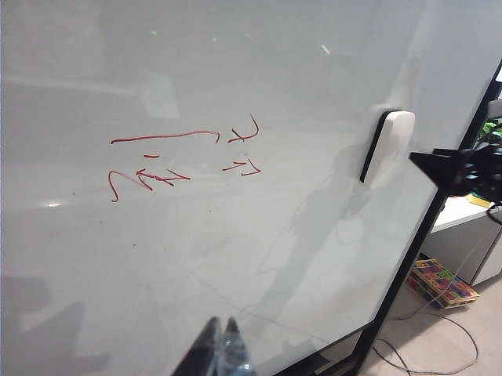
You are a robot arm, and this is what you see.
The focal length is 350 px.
- end effector lateral offset to the writing at column 165, row 138: Left by 0.083 m.
- sensor-to-writing at column 165, row 138 distance: 0.347 m.
